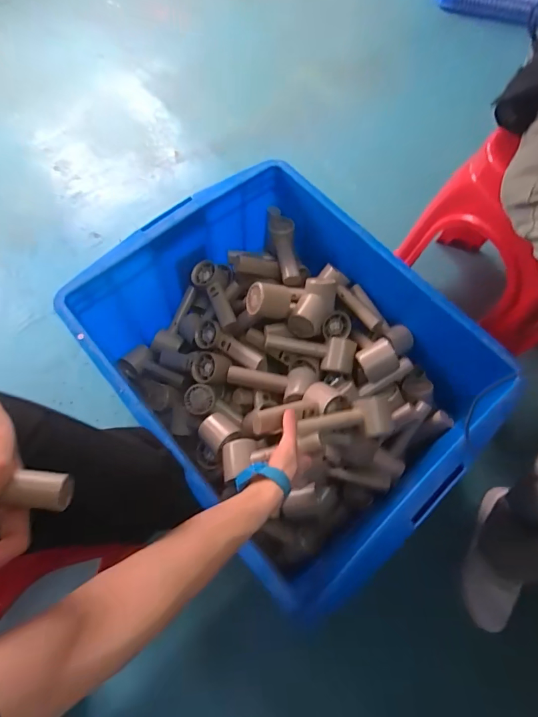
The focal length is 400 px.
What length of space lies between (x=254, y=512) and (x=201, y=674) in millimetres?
488

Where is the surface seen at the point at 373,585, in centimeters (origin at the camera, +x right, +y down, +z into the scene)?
(22.0, 47.7, 83.5)

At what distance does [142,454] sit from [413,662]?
65.4 cm

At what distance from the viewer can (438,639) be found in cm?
73.2

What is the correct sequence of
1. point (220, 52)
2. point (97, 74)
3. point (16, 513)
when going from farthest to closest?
point (220, 52), point (97, 74), point (16, 513)

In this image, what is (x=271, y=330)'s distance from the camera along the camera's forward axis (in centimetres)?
71.2

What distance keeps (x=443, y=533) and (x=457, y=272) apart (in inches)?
25.77

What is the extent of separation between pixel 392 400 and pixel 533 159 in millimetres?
391

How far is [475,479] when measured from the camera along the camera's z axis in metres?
0.876

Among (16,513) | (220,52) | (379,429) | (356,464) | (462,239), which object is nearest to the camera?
(16,513)

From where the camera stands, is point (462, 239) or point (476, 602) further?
point (462, 239)

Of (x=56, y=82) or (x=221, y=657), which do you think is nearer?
(x=221, y=657)

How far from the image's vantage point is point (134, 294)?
803 mm

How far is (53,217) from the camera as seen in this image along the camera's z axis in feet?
3.562

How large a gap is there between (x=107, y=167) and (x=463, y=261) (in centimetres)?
102.4

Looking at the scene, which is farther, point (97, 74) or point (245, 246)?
point (97, 74)

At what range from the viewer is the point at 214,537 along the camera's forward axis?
376 mm

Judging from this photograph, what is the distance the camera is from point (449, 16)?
4.829 feet

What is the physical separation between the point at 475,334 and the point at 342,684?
2.085 ft

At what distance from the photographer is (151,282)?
806 mm

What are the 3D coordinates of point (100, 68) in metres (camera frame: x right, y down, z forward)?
(-0.533, -0.922, 1.264)

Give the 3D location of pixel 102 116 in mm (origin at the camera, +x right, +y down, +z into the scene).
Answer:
(-541, -785, 1291)

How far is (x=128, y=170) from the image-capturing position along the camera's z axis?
113.7 centimetres
